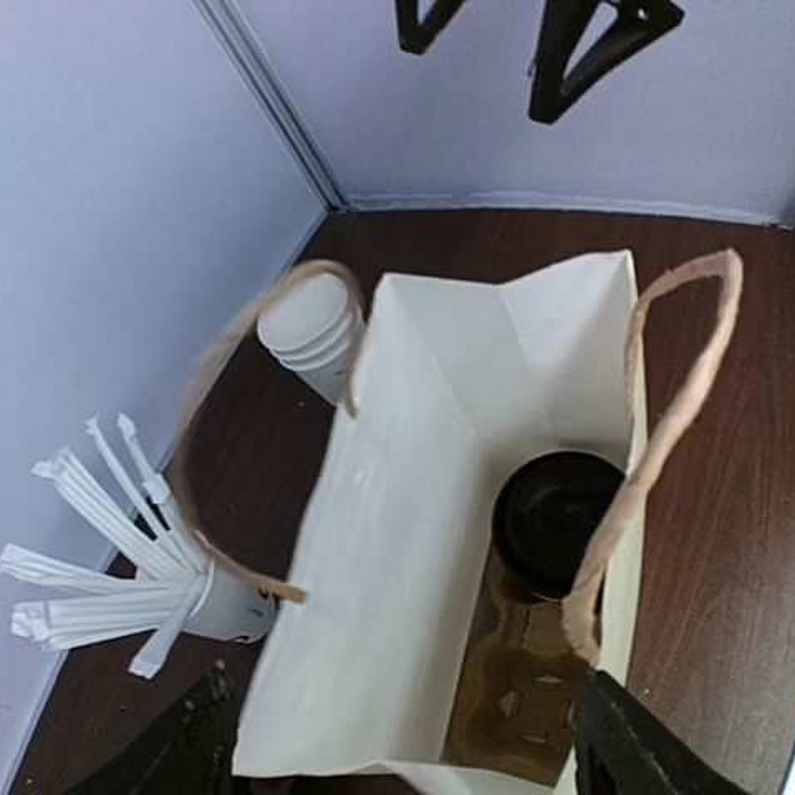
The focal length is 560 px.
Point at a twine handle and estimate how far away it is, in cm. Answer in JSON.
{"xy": [211, 363], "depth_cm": 72.7}
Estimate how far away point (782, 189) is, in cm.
50.3
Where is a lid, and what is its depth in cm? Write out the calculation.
Position in the image: (317, 302)
Opposite edges: (266, 344), (342, 283)
Apparent size = sqrt((342 - 266)**2 + (344 - 283)**2) = 97 px
True size ~ 8.4 cm
Distance from the camera = focal length * true size / apparent size = 560 * 8.4 / 97 = 48.5 cm
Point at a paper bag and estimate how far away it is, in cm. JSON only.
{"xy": [479, 380], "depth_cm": 28.0}
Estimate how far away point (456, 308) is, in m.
0.239
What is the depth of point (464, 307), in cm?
23.7
